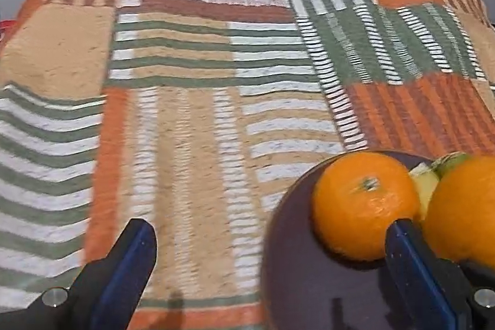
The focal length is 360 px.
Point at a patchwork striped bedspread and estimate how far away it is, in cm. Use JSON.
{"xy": [164, 81], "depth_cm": 31.1}
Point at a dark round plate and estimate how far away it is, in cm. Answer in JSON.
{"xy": [338, 319], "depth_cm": 18.2}
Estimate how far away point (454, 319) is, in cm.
6.7
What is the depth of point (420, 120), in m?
0.309
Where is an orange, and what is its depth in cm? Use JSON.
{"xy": [361, 194], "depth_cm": 19.2}
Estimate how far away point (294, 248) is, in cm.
20.1
